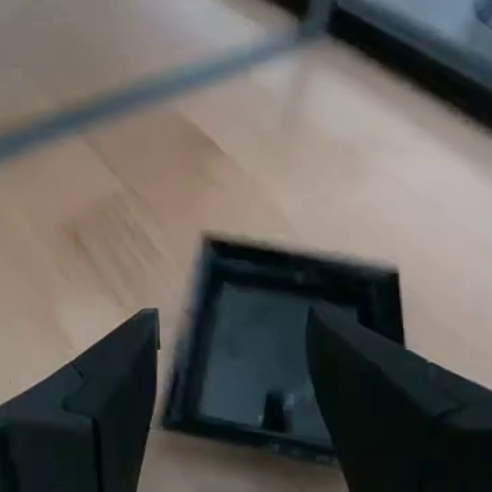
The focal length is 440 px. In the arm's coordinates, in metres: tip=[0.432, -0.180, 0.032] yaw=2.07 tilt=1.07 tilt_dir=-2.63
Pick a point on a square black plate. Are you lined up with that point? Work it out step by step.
Square black plate: at (241, 350)
Spot straight below the gripper: (222, 381)
Error right in the image ≈ 0.006 m
Error up in the image ≈ 0.011 m
Image right, in the arm's axes = (cos(yaw), sin(yaw)) = (cos(2.07), sin(2.07)) = (-0.479, 0.878)
Image up, in the arm's axes = (-sin(yaw), cos(yaw)) = (-0.878, -0.479)
Move = error right × image right + error up × image up = 0.006 × (-0.479, 0.878) + 0.011 × (-0.878, -0.479) = (-0.013, 0.000) m
New position = tip + move = (0.432, -0.180) + (-0.013, 0.000) = (0.419, -0.180) m
Length of the move = √((-0.013)² + 0.000²) = 0.013 m
Lined up (within 0.02 m)? 0.013 < 0.02, so yes
